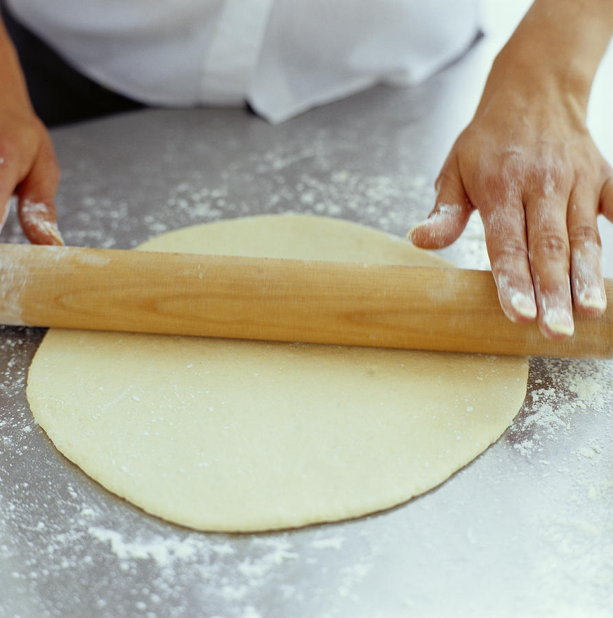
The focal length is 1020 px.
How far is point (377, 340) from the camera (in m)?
0.589
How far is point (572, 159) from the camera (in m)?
0.619
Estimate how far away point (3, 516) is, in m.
0.528
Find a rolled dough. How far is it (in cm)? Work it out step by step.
Pixel: (268, 404)
Opposite edges: (34, 407), (522, 400)
Size in pixels = √((522 − 34)² + (407 − 400)²) = 488 px
True size ≈ 27.0 cm
Distance from the camera = focal length × true size ÷ size in pixels = 1020 × 27.0 ÷ 488 = 56.4 cm
